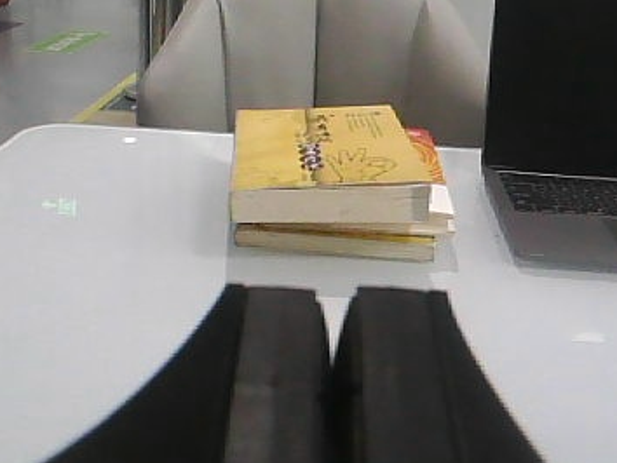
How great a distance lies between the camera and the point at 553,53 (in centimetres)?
80.6

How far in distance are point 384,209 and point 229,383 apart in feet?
1.738

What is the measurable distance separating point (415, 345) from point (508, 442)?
18mm

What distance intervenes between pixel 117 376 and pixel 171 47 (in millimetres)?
733

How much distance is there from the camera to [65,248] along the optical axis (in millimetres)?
657

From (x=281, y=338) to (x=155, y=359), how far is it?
42.4 centimetres

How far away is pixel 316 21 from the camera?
1212 millimetres

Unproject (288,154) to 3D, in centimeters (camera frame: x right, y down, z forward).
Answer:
(-1.6, -6.2, 68.2)

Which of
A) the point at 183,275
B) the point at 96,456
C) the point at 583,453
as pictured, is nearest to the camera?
the point at 96,456

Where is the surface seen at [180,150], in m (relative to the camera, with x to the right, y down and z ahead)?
(-0.135, -0.086, 0.903)

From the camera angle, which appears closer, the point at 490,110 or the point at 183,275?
the point at 183,275

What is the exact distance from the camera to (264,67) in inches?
46.72

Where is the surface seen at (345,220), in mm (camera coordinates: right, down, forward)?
(27, -8, 620)

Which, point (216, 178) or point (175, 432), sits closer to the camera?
point (175, 432)

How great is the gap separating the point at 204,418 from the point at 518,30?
2.544 ft

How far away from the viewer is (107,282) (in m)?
0.606

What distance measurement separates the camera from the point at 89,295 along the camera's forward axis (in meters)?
0.589

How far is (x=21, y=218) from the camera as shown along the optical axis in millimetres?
710

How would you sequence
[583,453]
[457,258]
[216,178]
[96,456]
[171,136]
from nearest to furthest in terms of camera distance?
[96,456] < [583,453] < [457,258] < [216,178] < [171,136]

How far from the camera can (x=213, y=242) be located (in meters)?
0.676

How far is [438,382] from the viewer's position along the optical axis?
0.093 m

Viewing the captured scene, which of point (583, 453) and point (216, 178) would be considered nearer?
point (583, 453)

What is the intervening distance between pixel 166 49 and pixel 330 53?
9.19 inches
